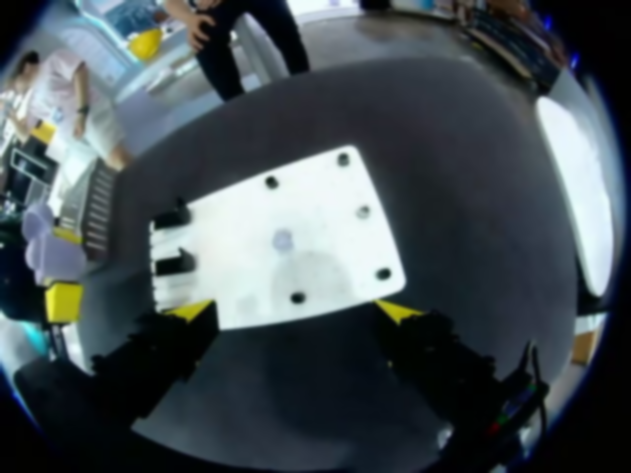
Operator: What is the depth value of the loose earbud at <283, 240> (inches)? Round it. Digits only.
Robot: 8
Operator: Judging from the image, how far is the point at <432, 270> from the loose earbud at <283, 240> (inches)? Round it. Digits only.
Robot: 6
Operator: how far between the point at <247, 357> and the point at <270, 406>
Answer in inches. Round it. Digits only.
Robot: 3
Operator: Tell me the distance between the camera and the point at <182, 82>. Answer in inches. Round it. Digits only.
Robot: 64
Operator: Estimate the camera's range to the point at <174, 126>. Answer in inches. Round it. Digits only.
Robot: 54
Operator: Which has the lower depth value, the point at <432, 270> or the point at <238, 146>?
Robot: point at <432, 270>
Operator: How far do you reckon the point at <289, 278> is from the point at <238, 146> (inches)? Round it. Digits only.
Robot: 7
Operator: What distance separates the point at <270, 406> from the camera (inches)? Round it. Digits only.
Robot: 7
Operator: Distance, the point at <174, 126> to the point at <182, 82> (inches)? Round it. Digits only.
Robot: 35
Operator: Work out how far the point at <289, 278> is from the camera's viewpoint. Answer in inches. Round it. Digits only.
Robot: 8
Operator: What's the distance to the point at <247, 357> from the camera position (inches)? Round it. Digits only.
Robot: 7
